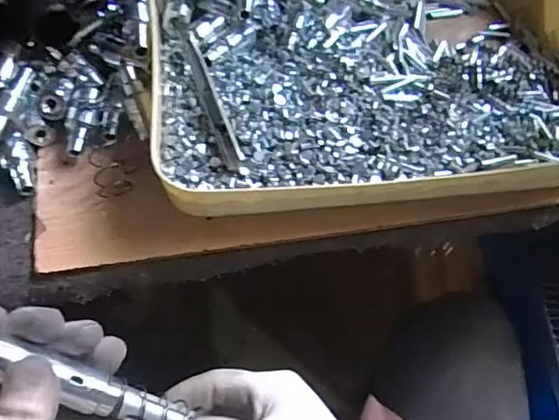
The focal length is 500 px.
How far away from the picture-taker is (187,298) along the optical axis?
90.4cm

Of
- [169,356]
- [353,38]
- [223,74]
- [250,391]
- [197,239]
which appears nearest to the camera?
[250,391]

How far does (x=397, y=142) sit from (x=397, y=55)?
104 mm

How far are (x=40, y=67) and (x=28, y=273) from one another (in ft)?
0.507

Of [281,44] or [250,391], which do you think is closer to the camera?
[250,391]

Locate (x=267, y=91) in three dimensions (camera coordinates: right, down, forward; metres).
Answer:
(-0.009, -0.083, 0.369)

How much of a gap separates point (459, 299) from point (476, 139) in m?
0.225

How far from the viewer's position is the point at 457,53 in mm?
425

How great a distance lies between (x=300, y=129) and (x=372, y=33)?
0.450 feet

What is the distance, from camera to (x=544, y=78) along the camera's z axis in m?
0.401

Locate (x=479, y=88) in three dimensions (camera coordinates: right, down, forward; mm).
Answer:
(153, -92, 394)

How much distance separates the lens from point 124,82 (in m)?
0.365

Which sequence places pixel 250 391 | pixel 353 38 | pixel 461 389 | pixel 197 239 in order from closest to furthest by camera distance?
pixel 250 391 < pixel 197 239 < pixel 353 38 < pixel 461 389

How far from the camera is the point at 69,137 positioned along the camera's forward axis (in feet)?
1.184

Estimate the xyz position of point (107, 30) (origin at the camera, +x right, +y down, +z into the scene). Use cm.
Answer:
(-12.6, -12.9, 38.5)

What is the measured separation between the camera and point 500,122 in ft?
1.215

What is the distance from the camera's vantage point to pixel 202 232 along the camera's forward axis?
343mm

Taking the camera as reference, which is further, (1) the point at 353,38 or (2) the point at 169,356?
(2) the point at 169,356

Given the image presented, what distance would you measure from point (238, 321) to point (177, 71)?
2.008ft

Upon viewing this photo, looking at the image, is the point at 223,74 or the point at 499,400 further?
the point at 499,400

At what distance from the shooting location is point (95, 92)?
38.0 centimetres

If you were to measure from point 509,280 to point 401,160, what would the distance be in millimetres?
412

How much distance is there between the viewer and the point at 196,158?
0.331 m
